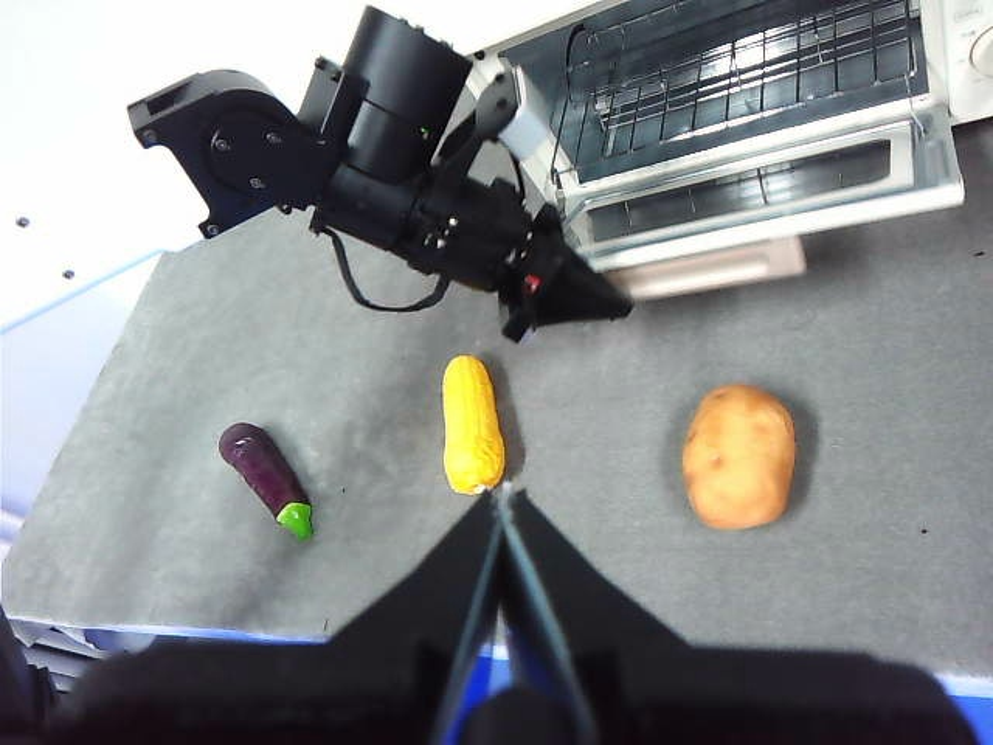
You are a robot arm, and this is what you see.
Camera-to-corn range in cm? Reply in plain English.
Looks like 51.6 centimetres.
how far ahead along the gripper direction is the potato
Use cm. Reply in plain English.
Something like 23.7 centimetres.
